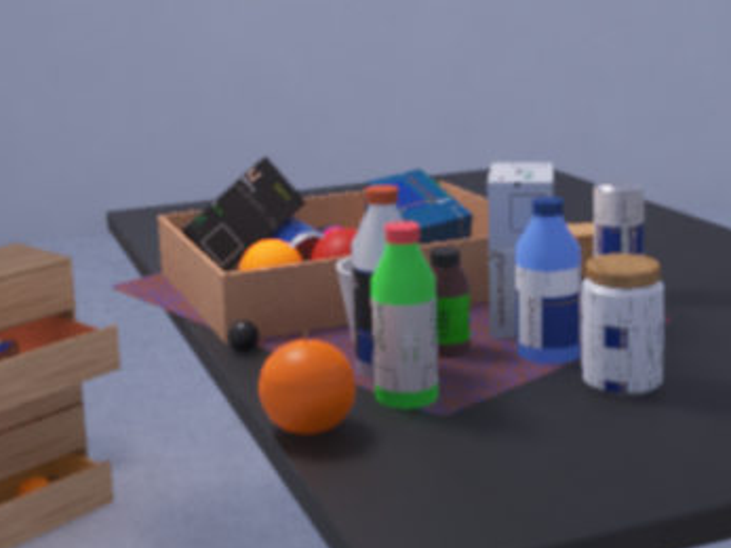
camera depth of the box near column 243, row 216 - 1.4 m
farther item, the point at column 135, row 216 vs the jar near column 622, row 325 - The point at column 135, row 216
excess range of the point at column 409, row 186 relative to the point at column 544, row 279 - 0.3 m
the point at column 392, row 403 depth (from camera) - 1.0 m
